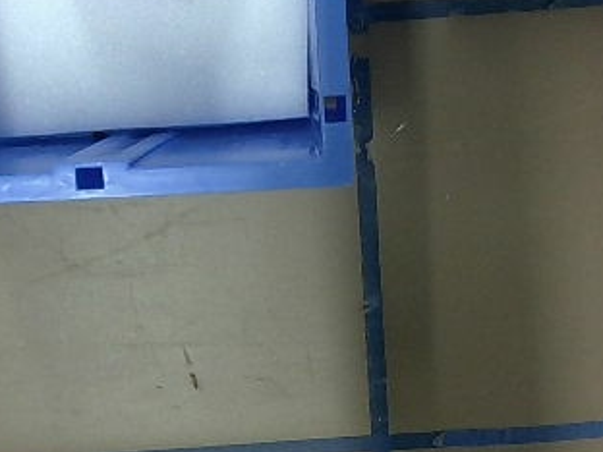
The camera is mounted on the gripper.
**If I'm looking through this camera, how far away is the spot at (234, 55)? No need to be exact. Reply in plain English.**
In this image, the depth of the spot at (234, 55) is roughly 438 millimetres.

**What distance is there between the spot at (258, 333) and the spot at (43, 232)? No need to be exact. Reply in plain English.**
A string stretched from the spot at (258, 333) to the spot at (43, 232) would measure 131 millimetres.

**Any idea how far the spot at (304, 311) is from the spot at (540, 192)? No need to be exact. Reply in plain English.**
The actual distance between the spot at (304, 311) and the spot at (540, 192) is close to 145 millimetres.

